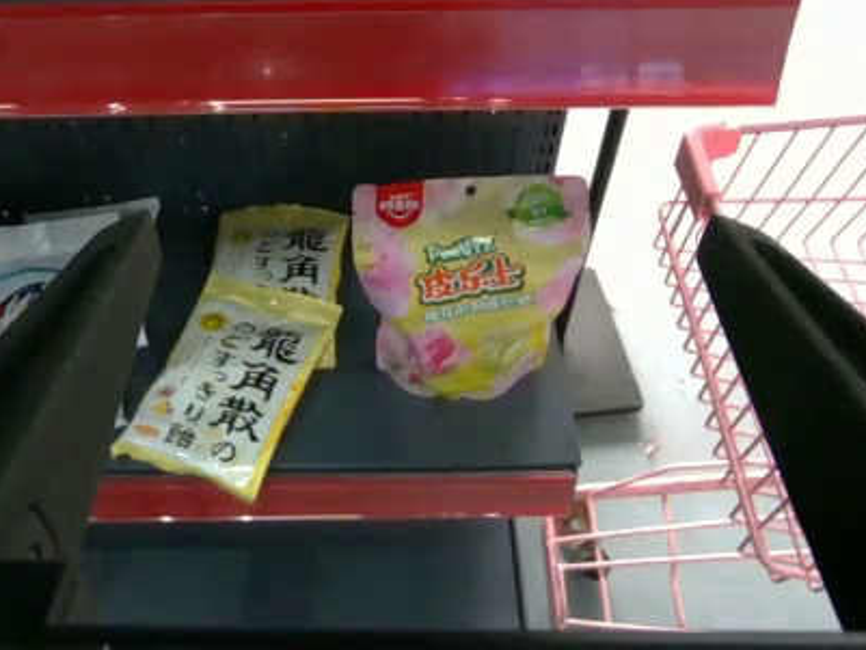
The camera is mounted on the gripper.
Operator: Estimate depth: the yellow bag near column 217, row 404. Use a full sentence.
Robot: Seen from the camera, the yellow bag near column 217, row 404 lies at a depth of 22.9 in.
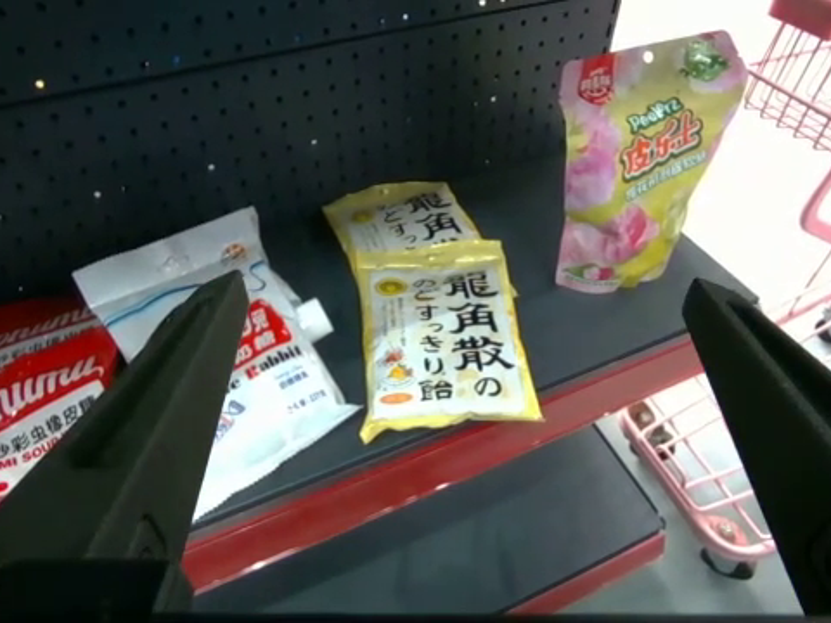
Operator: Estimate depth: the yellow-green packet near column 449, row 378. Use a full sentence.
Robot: Seen from the camera, the yellow-green packet near column 449, row 378 lies at a depth of 16.6 in.
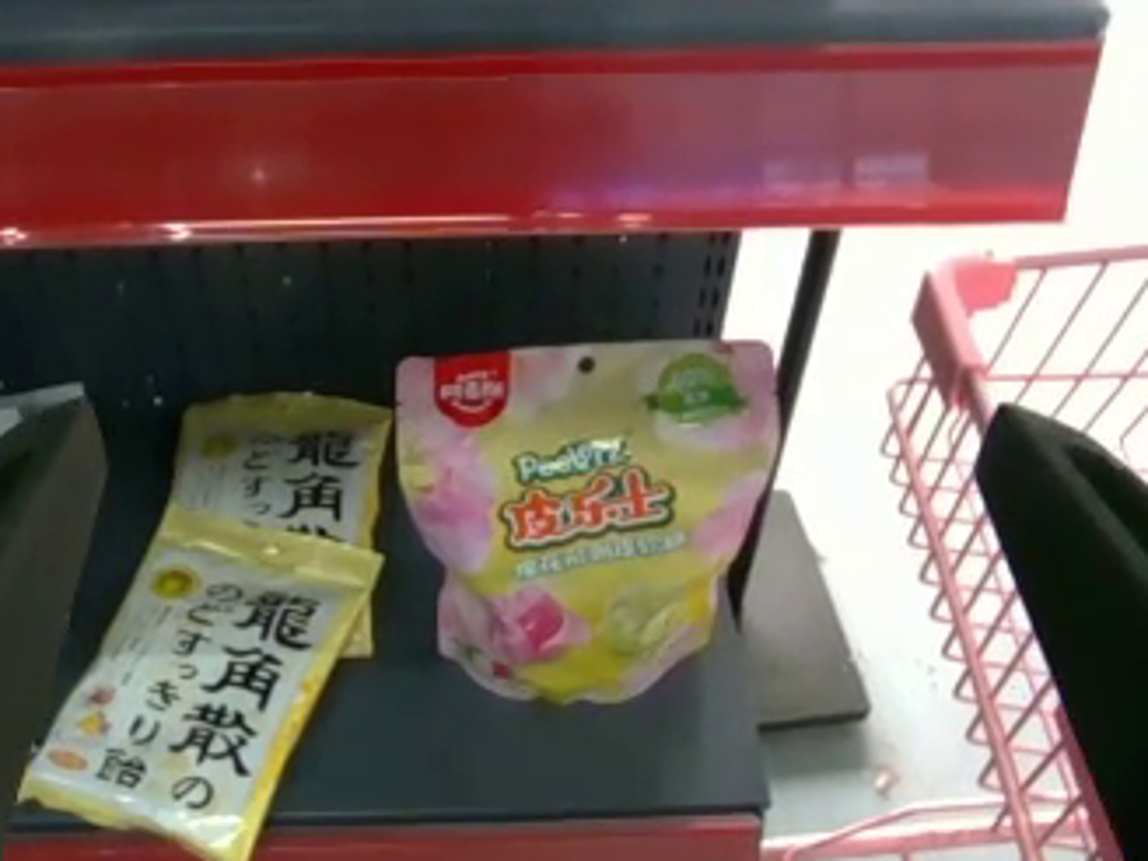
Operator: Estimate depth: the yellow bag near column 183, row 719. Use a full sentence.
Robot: Seen from the camera, the yellow bag near column 183, row 719 lies at a depth of 22.9 in.
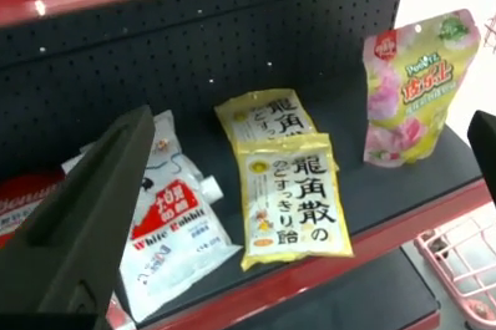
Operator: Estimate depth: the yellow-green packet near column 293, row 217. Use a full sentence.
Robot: Seen from the camera, the yellow-green packet near column 293, row 217 lies at a depth of 19.9 in.
